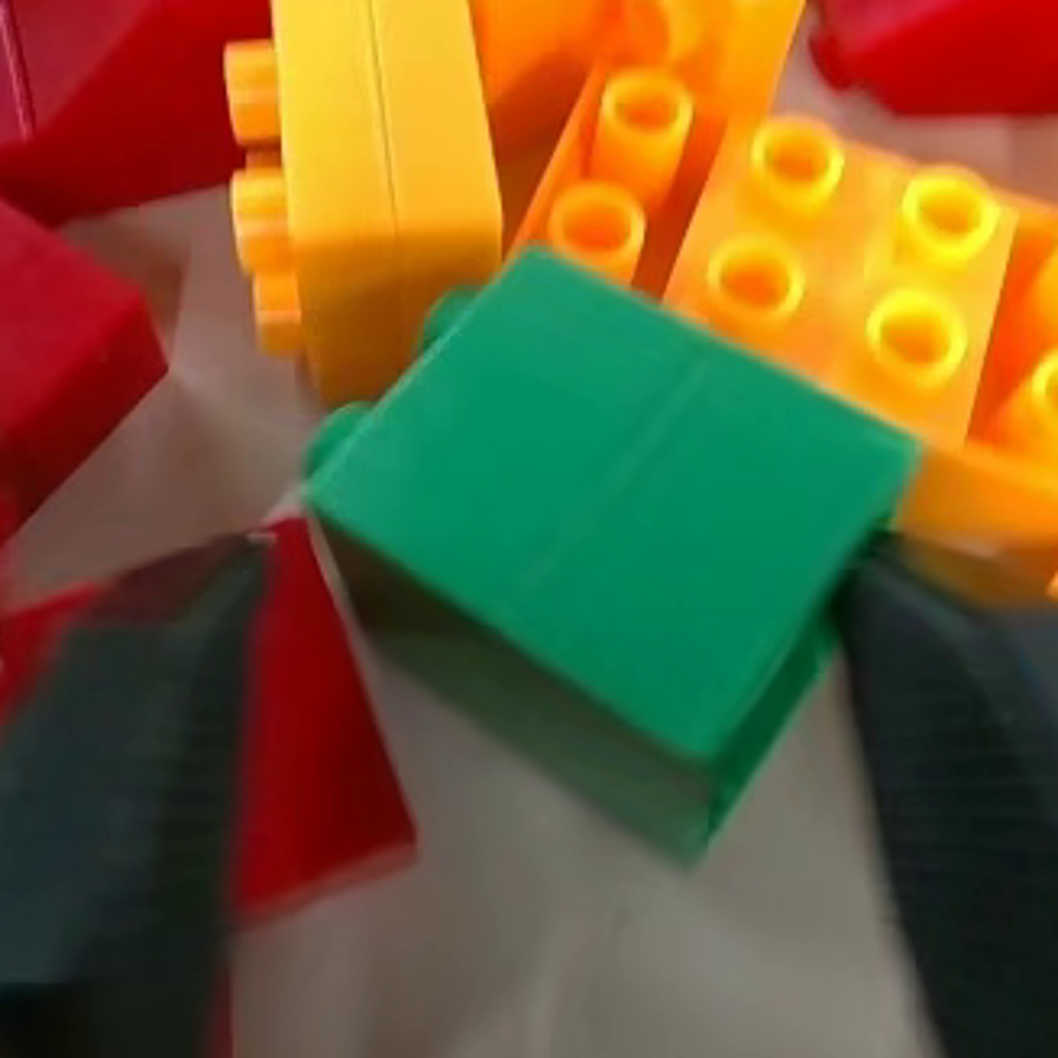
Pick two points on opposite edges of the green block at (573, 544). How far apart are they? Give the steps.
Physical size ≈ 3.7 cm
Edge pixels: (468, 711), (707, 333)
Size in the image = sqrt((707 - 468)^2 + (711 - 333)^2) = 447 px
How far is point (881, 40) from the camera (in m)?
0.141
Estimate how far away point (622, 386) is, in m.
0.097
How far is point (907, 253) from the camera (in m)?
0.115
